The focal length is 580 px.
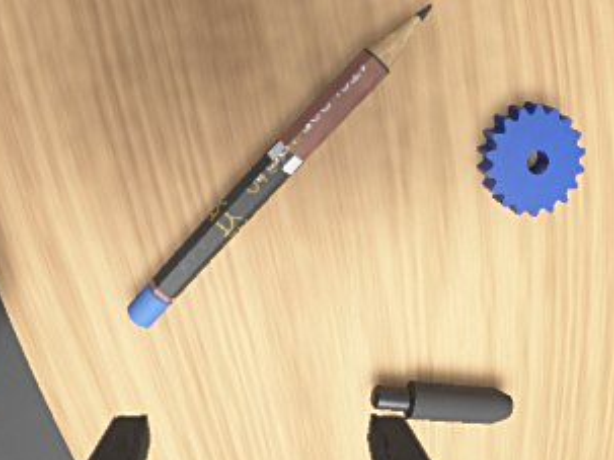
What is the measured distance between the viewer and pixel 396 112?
0.175 m

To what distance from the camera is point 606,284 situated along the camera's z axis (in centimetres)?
20.1

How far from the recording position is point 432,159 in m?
0.181

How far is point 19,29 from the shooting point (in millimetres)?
156

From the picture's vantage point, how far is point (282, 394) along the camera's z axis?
0.206m

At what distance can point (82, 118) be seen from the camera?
0.168m

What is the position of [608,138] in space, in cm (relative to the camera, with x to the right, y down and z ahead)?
(10.5, -3.3, 18.2)

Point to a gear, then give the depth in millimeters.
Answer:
(548,163), 175 millimeters

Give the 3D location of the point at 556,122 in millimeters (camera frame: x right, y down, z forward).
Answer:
(78, -34, 170)

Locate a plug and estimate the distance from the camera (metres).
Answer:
(444, 402), 0.197 metres

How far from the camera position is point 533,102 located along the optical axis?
17.7cm

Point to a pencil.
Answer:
[272,171]

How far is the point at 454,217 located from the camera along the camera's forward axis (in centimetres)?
18.8
